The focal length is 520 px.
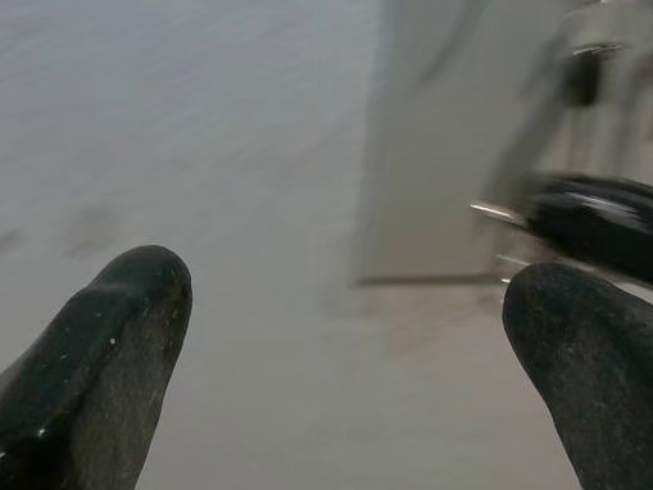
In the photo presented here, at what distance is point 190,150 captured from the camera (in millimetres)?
253

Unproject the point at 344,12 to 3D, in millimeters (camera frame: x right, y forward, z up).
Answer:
(9, 250, 113)

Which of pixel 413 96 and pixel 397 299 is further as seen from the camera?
pixel 397 299

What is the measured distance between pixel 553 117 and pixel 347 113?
0.396 ft

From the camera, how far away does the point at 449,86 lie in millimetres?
275

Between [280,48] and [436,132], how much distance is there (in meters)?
0.096

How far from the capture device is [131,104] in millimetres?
237

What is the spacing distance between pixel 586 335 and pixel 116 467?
0.070 meters

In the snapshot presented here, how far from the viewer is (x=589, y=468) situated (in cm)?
7.9

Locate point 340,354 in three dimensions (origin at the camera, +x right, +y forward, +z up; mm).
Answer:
(9, 320, -67)

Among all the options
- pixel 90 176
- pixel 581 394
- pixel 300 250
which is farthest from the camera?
pixel 300 250

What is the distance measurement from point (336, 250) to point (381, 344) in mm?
72

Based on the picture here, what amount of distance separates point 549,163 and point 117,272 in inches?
11.02

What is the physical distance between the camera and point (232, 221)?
272 mm

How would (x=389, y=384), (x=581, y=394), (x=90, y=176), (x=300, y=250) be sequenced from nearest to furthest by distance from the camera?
(x=581, y=394) < (x=90, y=176) < (x=300, y=250) < (x=389, y=384)

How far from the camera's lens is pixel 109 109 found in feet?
0.772

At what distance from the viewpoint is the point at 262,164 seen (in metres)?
0.265

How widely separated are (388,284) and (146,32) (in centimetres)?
18.6

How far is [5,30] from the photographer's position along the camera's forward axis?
0.696 ft

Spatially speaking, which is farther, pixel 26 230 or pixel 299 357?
pixel 299 357

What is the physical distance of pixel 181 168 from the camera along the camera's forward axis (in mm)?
255

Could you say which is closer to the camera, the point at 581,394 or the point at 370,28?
the point at 581,394

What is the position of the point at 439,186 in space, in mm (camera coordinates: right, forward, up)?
(64, 295, 33)
